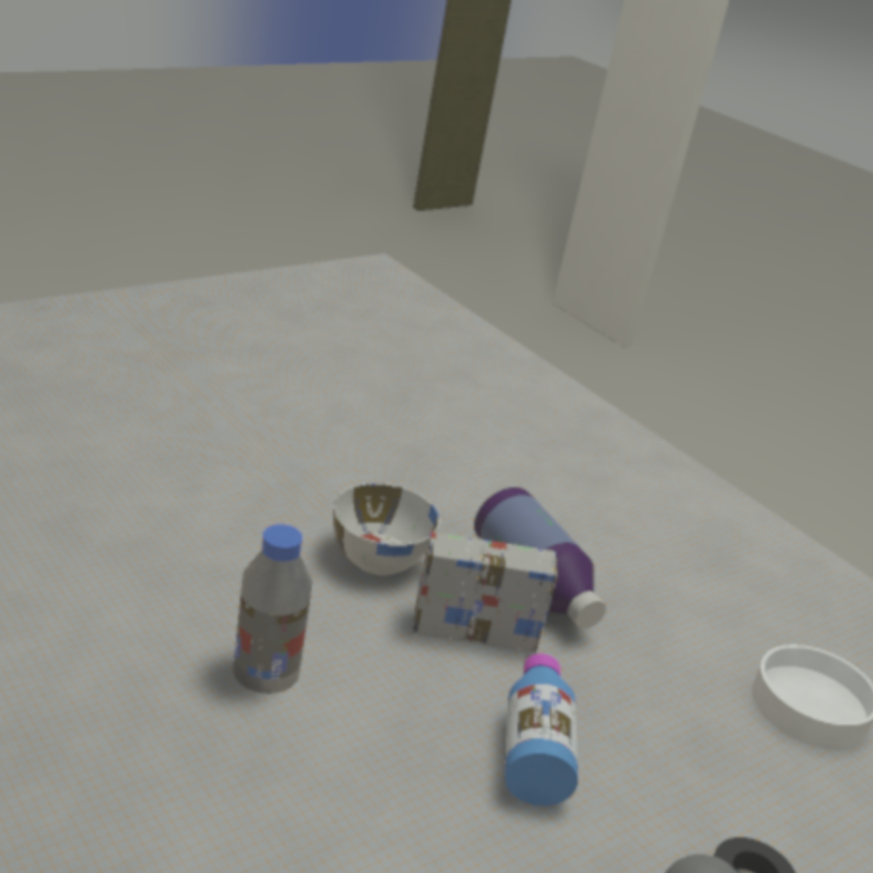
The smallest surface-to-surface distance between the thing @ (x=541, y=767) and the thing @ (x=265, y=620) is 0.165 metres.
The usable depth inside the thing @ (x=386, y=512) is 0.045 metres.
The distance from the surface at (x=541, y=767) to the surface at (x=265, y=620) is 0.227 metres.
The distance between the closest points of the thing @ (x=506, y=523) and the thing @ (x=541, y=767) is 0.068 metres.
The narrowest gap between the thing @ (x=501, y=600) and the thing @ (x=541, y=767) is 0.048 metres.
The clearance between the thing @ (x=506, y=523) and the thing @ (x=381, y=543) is 0.046 metres.
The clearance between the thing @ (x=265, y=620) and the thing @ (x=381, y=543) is 0.116 metres.
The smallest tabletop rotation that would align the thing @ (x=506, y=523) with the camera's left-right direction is 63°.
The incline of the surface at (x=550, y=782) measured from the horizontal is 90°.
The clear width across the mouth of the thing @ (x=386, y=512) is 0.096 metres.
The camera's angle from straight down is 61°.
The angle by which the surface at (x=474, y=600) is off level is 90°.
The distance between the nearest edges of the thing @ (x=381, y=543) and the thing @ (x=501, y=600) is 0.025 metres.
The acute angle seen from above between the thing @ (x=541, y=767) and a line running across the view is 85°.
